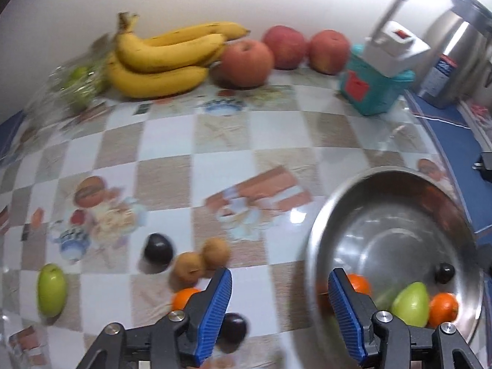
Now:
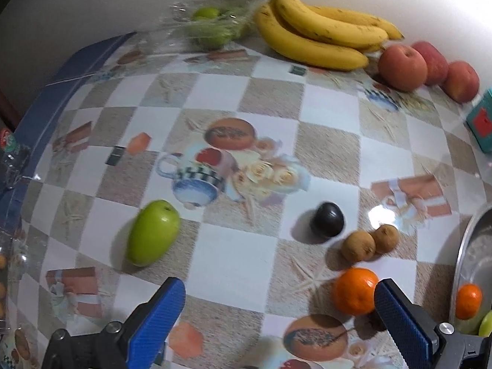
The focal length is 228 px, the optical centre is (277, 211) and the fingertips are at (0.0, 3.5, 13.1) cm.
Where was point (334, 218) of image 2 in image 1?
[162, 247]
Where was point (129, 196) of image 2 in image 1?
[38, 264]
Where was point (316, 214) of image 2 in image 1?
[145, 248]
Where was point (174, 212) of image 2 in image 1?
[60, 270]
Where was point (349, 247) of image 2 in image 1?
[176, 271]
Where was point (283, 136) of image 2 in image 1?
[126, 181]
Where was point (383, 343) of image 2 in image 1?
[250, 354]
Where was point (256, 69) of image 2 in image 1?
[109, 122]
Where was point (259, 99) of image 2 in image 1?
[108, 152]
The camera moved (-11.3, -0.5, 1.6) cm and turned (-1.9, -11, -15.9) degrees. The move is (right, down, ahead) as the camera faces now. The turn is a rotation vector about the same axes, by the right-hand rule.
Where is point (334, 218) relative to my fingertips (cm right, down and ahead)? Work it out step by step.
Match in image 1: (162, 247)
Lens distortion: too large to triangulate
Estimated depth ≈ 17.1 cm
Right of the camera = (x - centre x) * depth / focal length = (334 - 277) * 17.1 / 228 = 4.3 cm
Down from the camera = (y - centre y) * depth / focal length = (218 - 211) * 17.1 / 228 = 0.5 cm
From the fingertips = (right, down, depth) - fingertips = (4.3, 0.5, 17.1) - (0.0, 3.5, 13.1) = (4.3, -3.0, 4.0) cm
Between the fingers? no
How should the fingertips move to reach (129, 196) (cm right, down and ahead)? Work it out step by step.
Match in image 1: (38, 264)
Lens distortion: too large to triangulate
Estimated depth ≈ 19.0 cm
Right of the camera ≈ -14.6 cm
Down from the camera ≈ -1.6 cm
From the fingertips = (right, down, depth) - fingertips = (-14.6, -1.6, 19.0) - (0.0, 3.5, 13.1) = (-14.6, -5.1, 5.9) cm
Between the fingers? no
